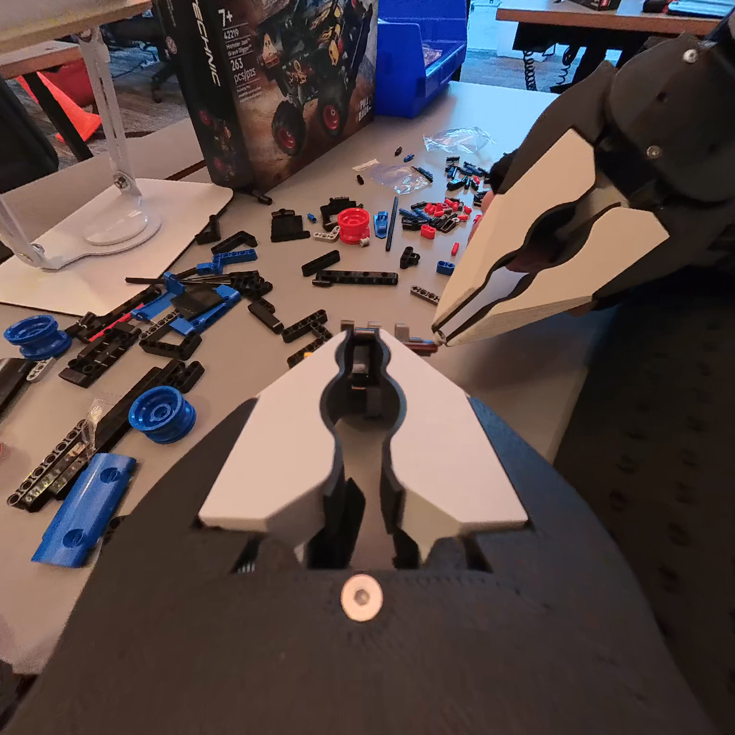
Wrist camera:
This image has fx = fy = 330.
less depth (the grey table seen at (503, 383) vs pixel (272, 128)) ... grey table seen at (503, 383)
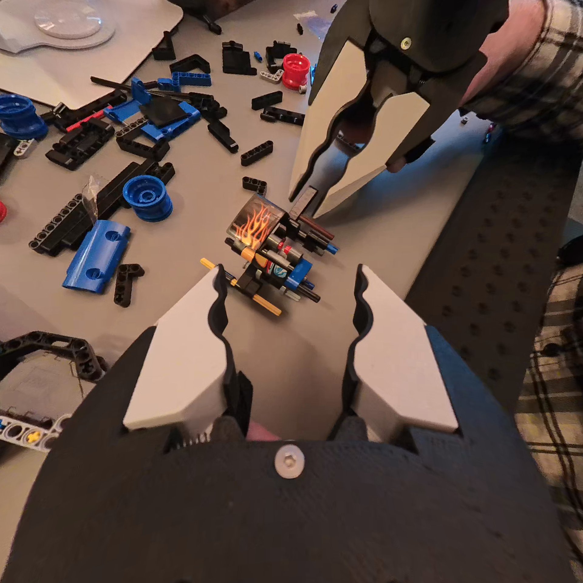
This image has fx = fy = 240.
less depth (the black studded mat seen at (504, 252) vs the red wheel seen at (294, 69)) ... black studded mat
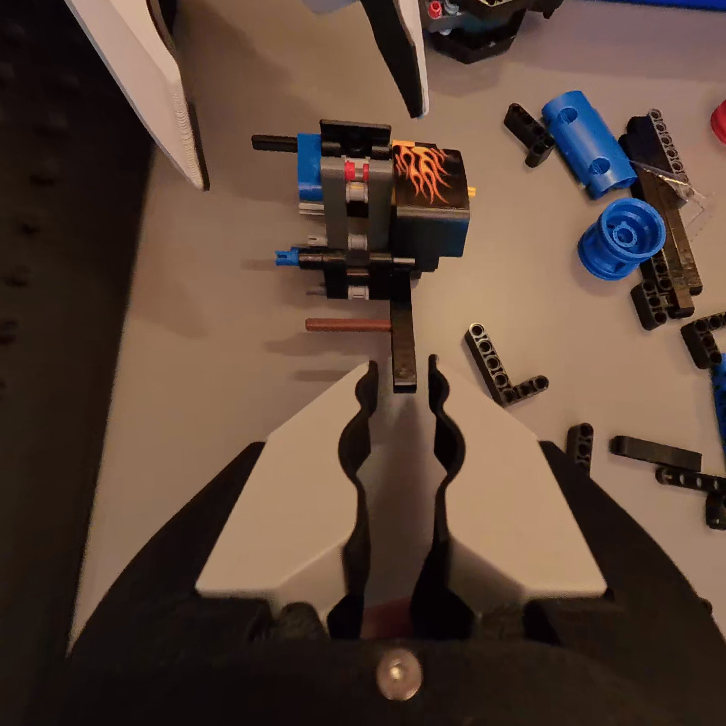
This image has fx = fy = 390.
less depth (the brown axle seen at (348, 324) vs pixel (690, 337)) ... brown axle seen at (348, 324)
